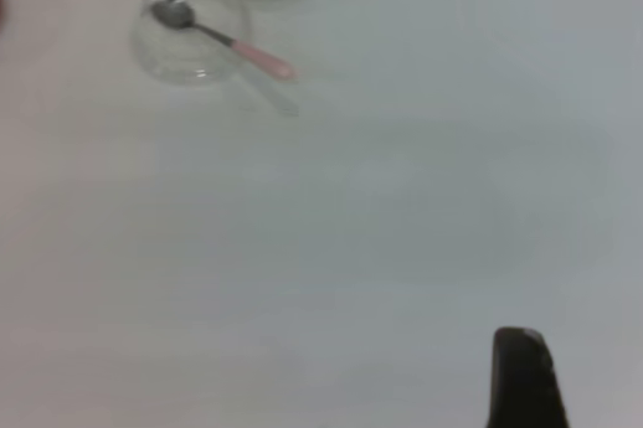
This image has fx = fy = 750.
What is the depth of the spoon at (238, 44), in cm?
56.5
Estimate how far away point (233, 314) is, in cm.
46.1
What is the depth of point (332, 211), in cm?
49.6
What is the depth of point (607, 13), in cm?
58.8
